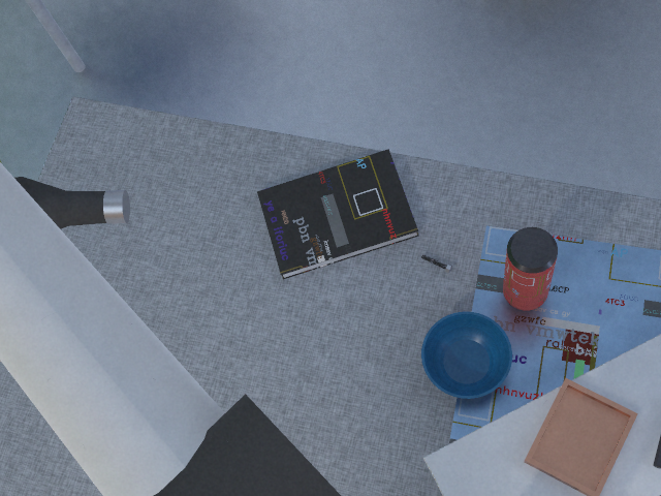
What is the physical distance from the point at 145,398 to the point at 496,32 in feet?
5.839

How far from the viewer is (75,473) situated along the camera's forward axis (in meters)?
1.097

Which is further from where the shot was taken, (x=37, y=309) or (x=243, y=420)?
(x=37, y=309)

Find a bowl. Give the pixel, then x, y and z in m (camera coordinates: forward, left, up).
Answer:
(467, 354), at (1.082, -0.160, -0.125)

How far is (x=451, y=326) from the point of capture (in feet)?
3.551

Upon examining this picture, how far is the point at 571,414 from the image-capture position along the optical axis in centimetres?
96.6

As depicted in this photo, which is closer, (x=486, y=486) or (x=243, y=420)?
(x=243, y=420)

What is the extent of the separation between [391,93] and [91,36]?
751 mm

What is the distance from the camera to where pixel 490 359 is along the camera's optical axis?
107.6 centimetres

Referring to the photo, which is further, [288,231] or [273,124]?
[273,124]

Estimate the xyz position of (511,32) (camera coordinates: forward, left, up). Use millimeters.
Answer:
(2047, -401, 476)

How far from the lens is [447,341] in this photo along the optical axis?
108.8cm

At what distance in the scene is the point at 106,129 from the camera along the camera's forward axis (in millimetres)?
1278

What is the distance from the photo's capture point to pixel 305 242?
1154mm

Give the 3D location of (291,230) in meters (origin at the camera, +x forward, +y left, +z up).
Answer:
(1.162, 0.049, 0.022)

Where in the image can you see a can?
(529, 268)

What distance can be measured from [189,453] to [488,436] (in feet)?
2.036

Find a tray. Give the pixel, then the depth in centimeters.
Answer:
[580, 438], 95.5 centimeters

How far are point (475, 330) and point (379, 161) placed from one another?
25.3cm

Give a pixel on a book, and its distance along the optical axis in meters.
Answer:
(337, 214), 1.162 meters

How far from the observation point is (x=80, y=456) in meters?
0.428
